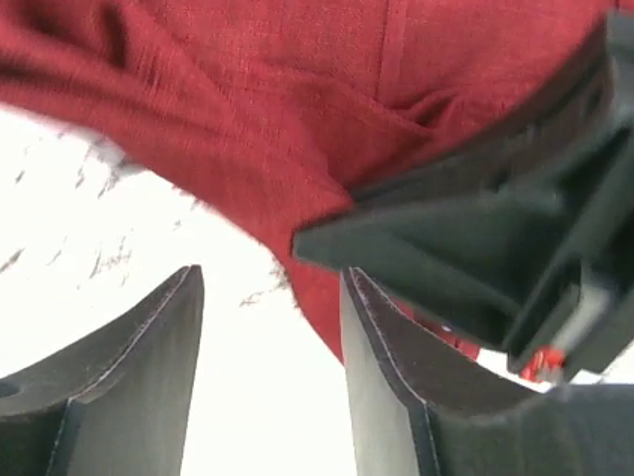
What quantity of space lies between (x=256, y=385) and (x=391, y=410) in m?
0.178

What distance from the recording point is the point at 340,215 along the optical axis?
7.98 inches

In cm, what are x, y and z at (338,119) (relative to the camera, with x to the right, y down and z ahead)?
(0.8, -4.3, 21.1)

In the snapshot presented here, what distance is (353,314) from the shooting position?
0.116 m

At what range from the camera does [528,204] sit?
0.158 m

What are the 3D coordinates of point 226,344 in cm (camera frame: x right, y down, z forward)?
(-3.5, 4.1, 22.7)

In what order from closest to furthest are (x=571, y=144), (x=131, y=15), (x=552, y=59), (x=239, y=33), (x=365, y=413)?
(x=365, y=413) → (x=571, y=144) → (x=131, y=15) → (x=239, y=33) → (x=552, y=59)

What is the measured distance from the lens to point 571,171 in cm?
14.7

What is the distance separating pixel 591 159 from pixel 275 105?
10.0 centimetres

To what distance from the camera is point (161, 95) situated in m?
0.172

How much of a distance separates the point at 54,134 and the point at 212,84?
49 millimetres

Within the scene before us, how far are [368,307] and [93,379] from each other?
5.3cm

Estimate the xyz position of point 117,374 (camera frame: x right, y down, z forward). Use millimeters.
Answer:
(-28, 19, 82)

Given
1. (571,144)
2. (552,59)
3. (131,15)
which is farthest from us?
(552,59)

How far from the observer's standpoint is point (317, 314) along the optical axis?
244 mm

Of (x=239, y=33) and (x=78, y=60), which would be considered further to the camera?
(x=239, y=33)

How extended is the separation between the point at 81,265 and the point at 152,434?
0.101m

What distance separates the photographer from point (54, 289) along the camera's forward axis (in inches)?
7.11

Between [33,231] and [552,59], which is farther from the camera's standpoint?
[552,59]

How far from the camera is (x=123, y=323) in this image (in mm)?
105

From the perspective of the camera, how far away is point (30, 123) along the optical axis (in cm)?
16.0

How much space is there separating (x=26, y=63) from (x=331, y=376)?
181 mm
